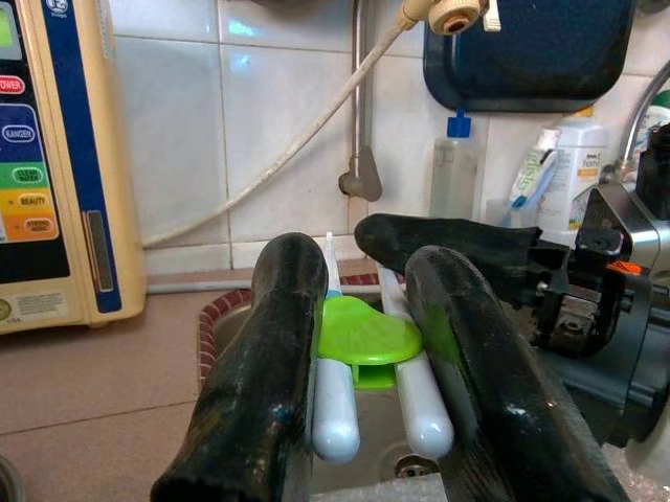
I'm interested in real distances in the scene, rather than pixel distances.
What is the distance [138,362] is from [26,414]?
0.258 feet

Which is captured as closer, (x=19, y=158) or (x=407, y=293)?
(x=407, y=293)

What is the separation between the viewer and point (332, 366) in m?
0.081

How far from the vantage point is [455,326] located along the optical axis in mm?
69

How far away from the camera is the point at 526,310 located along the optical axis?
0.462ft

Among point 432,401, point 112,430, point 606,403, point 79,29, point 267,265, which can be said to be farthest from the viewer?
point 79,29

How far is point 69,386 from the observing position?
0.307 m

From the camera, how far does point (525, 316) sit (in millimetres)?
141

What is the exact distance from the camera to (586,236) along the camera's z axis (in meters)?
0.145

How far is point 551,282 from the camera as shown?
133 millimetres

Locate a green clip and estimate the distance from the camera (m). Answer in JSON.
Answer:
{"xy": [362, 341], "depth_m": 0.088}

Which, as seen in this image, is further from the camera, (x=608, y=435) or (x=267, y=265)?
(x=608, y=435)

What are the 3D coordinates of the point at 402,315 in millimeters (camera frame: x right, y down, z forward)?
(15, 15, 99)

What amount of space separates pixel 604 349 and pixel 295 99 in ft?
1.553

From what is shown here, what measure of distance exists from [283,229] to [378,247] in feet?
1.280

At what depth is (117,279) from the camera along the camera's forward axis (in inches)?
13.87

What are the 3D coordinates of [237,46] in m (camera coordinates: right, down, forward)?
(-0.115, -0.237, 0.487)
